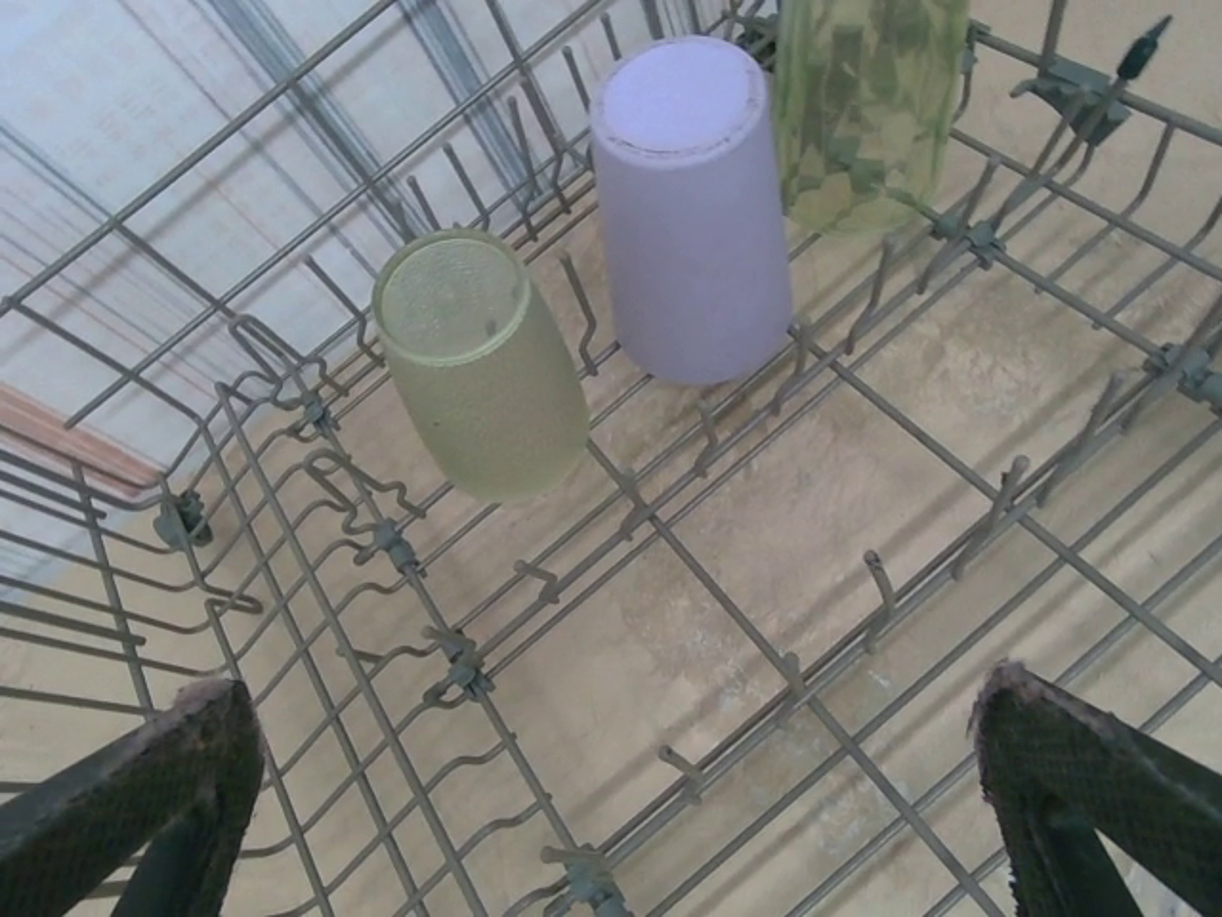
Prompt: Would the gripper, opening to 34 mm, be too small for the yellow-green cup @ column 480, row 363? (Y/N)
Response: Y

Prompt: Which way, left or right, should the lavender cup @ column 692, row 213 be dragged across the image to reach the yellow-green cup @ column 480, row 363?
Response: left

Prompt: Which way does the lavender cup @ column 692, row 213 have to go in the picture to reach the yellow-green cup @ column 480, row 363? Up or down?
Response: down

